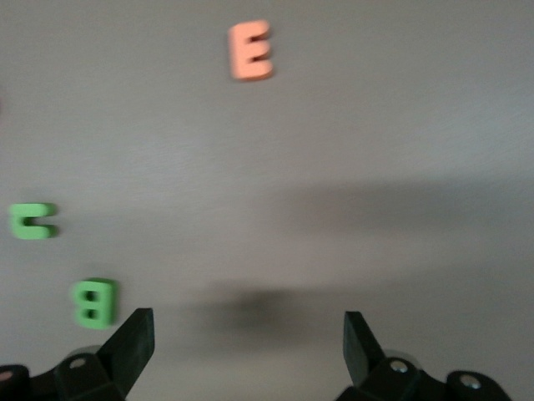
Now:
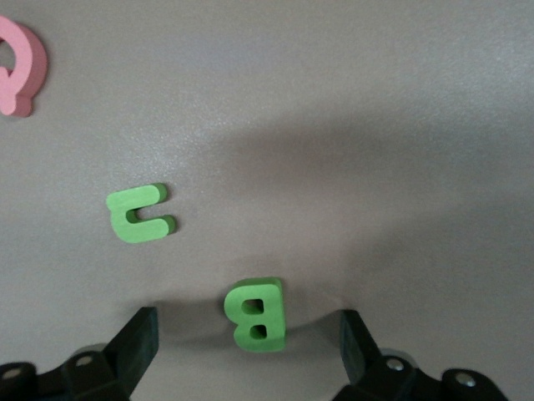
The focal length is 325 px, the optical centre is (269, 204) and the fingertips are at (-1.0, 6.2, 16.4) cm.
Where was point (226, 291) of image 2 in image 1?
[75, 283]
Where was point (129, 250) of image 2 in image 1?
[21, 243]
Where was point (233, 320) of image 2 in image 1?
[73, 303]
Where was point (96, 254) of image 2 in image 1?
out of view
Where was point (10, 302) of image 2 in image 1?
out of view
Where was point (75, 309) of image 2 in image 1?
out of view
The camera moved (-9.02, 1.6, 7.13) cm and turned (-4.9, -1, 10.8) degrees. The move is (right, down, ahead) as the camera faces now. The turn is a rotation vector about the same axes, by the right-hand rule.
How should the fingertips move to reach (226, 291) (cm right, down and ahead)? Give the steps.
In image 1: (75, 283)
Lens distortion: small
Corrected for the turn = (75, 283) rotated by (4.9, 1, -10.8) degrees = (102, 287)
Shift in x = 102 − 226 = -124 px
Pixels from centre = 102 − 269 = -167 px
Depth = (focal length × move right − pixels from centre × move ahead) / shift = (325 × (-9.02) − (-167) × 7.13) / (-124) = (-2931.5 − (-1190.71)) / (-124) = -1740.79 / (-124) = 14.0 cm
Right of the camera = (x − centre x) × depth / focal length = (226 − 269) × 14.0 / 325 = -1.9 cm
Down from the camera = (y − centre y) × depth / focal length = (291 − 204) × 14.0 / 325 = 3.7 cm
From the fingertips = (right, down, depth) − fingertips = (-1.9, 3.7, 14.0) − (-1.0, 6.2, 16.4) = (-0.9, -2.5, -2.4) cm
Would the fingertips close on that exact spot? no
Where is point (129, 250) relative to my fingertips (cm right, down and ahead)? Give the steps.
In image 1: (21, 243)
Lens distortion: small
Corrected for the turn = (21, 243) rotated by (4.9, 1, -10.8) degrees = (42, 259)
Shift in x = 42 − 129 = -87 px
Pixels from centre = 42 − 269 = -227 px
Depth = (focal length × move right − pixels from centre × move ahead) / shift = (325 × (-9.02) − (-227) × 7.13) / (-87) = (-2931.5 − (-1618.51)) / (-87) = -1312.99 / (-87) = 15.1 cm
Right of the camera = (x − centre x) × depth / focal length = (129 − 269) × 15.1 / 325 = -6.5 cm
Down from the camera = (y − centre y) × depth / focal length = (250 − 204) × 15.1 / 325 = 2.1 cm
From the fingertips = (right, down, depth) − fingertips = (-6.5, 2.1, 15.1) − (-1.0, 6.2, 16.4) = (-5.5, -4.1, -1.3) cm
Would the fingertips close on that exact spot? no
